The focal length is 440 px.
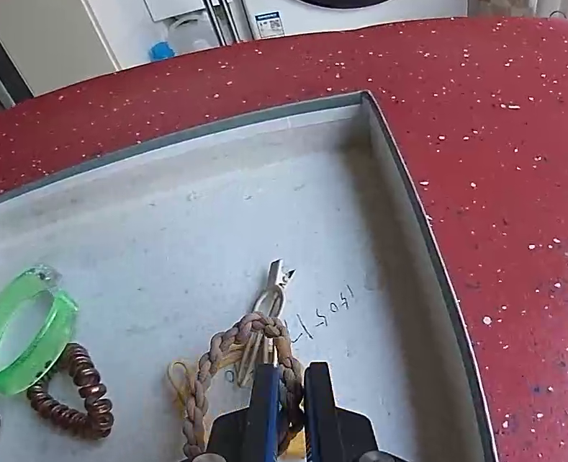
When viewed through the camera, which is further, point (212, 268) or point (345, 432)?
point (212, 268)

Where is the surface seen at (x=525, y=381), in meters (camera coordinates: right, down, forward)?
(0.095, 0.057, 0.148)

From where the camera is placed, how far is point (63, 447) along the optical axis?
0.166 meters

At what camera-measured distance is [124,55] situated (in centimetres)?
97.8

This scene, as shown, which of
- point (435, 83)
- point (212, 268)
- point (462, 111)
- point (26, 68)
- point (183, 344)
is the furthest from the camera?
point (26, 68)

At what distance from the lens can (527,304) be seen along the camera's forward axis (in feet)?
0.548

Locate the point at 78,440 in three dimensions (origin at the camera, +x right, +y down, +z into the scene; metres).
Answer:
(-0.092, 0.091, 0.167)

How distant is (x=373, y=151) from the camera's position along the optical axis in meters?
0.230

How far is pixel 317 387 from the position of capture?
101 mm

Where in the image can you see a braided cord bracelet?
[219,359]

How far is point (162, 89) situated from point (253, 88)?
3.33 inches

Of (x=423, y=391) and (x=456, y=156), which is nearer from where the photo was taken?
(x=423, y=391)

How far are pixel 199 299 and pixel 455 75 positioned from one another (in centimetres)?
21.9

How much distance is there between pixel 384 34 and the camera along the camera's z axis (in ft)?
1.057

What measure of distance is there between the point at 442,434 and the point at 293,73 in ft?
0.849

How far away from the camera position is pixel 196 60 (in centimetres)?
36.0

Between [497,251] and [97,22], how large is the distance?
0.956 metres

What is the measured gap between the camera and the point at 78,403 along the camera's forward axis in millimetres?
175
